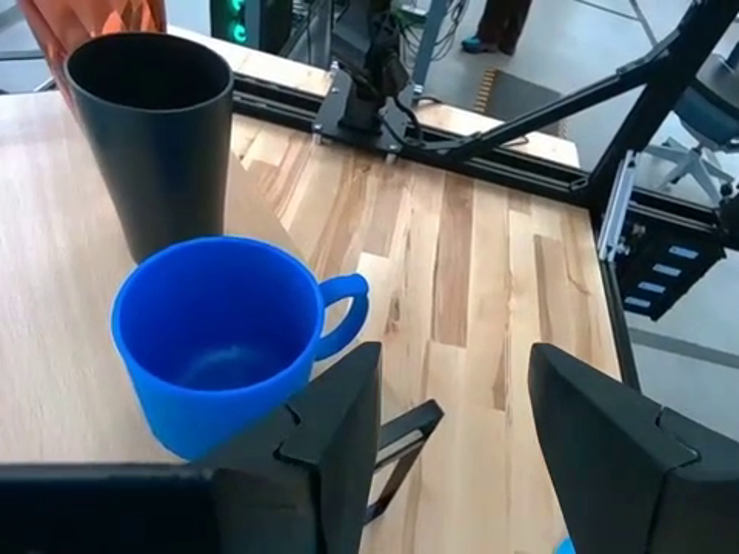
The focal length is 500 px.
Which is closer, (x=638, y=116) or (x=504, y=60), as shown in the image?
(x=638, y=116)

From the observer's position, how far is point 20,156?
0.388m

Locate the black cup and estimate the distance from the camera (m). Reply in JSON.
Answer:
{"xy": [154, 131], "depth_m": 0.250}

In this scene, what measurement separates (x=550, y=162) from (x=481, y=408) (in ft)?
1.495

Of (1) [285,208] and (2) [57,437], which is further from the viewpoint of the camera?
(1) [285,208]

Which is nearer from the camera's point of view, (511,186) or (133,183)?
(133,183)

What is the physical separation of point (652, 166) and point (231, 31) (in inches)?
84.04

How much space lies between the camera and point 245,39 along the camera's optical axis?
1.805 m

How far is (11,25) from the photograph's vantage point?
243.6cm

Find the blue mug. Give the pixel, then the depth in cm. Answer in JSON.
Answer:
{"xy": [216, 347], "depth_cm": 28.8}

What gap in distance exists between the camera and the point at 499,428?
0.464 meters

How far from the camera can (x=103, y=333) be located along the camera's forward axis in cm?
30.5

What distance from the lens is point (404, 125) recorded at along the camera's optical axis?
0.704 m

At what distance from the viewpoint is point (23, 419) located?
10.49 inches

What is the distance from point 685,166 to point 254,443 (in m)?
2.958

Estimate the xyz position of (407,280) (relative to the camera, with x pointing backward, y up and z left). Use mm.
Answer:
(-569, -4, -44)

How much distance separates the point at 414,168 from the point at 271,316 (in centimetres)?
48.8

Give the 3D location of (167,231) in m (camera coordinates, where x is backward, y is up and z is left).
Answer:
(-0.308, 0.027, 0.119)

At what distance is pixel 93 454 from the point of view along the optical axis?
0.260 m
